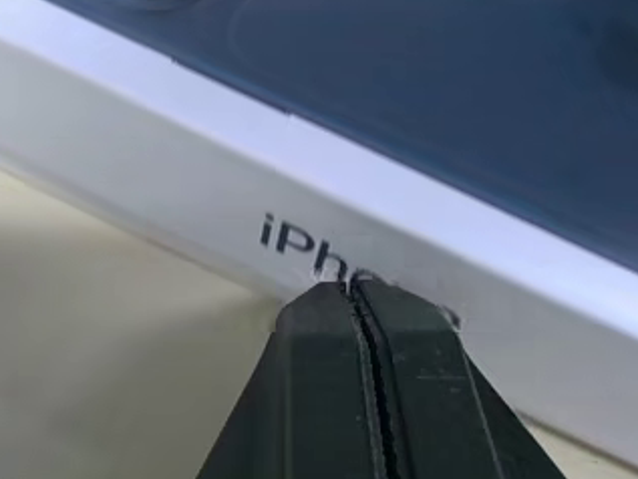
[INFO] the surface at (612,349) depth value: 9.1 centimeters.
[INFO] the surface at (15,155) → the surface at (75,345) length: 3.1 centimeters.
[INFO] the surface at (75,345) distance from viewpoint: 11.3 centimeters.
[INFO] the surface at (449,270) distance from viewpoint: 9.2 centimeters.
[INFO] depth to the surface at (312,252): 10.1 centimeters.
[INFO] distance camera to the surface at (15,155): 11.9 centimeters.
